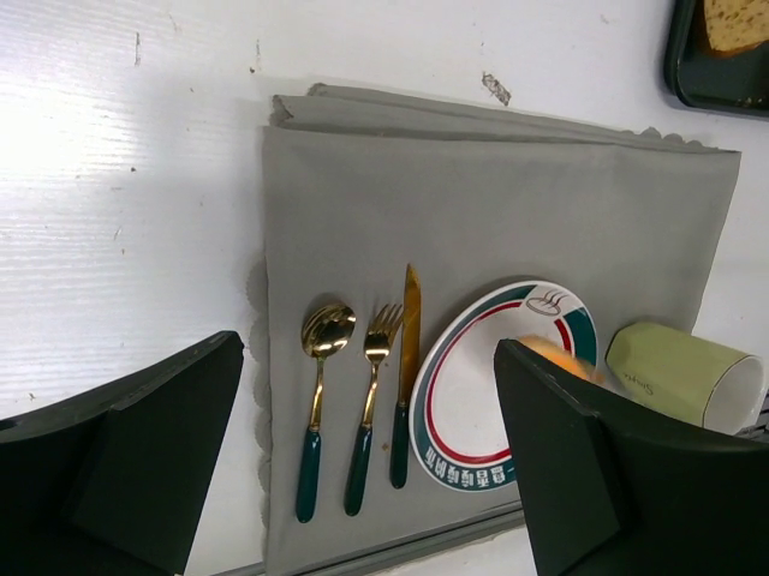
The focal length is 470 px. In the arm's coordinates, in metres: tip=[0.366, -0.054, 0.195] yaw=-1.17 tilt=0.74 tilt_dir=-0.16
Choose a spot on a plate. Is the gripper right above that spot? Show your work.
Plate: pixel (454, 417)
Going straight down, the gripper lands at: (256, 248)
Offset right in the picture: about 0.158 m
Offset up in the picture: about -0.158 m
Picture right, in the arm's axes = (cos(yaw), sin(yaw)) = (cos(-1.17), sin(-1.17)) = (0.390, -0.921)
Picture up, in the arm's axes = (-sin(yaw), cos(yaw)) = (0.921, 0.390)
Move = offset right * picture right + offset up * picture up = 0.158 * (0.390, -0.921) + (-0.158) * (0.921, 0.390) = (-0.084, -0.207) m
Goal = tip + move = (0.366, -0.054) + (-0.084, -0.207) = (0.282, -0.261) m
Distance to move = sqrt((-0.084)^2 + (-0.207)^2) = 0.223 m
Lined up (within 0.02 m)? 0.223 >= 0.02, so no
